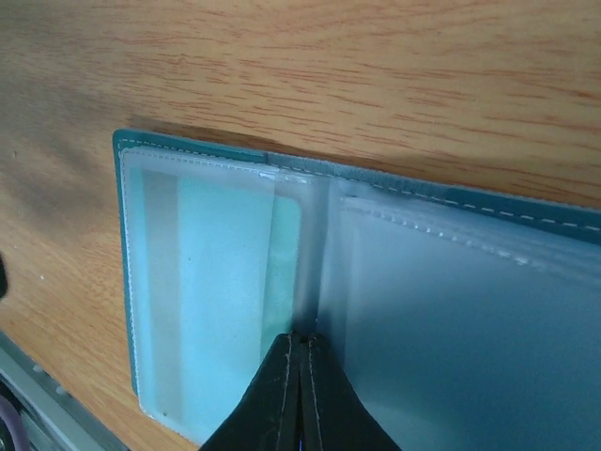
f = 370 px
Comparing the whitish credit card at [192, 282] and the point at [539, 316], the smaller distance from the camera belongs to the point at [539, 316].
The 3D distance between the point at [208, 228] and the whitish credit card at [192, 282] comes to 1.8 cm.
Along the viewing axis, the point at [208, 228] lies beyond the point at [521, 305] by 3.4 cm.
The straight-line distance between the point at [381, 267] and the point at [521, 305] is 2.5 cm.
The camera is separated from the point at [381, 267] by 7.4 cm.
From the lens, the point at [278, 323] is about 9.1 cm away.
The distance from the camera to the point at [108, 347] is 16.3 cm.
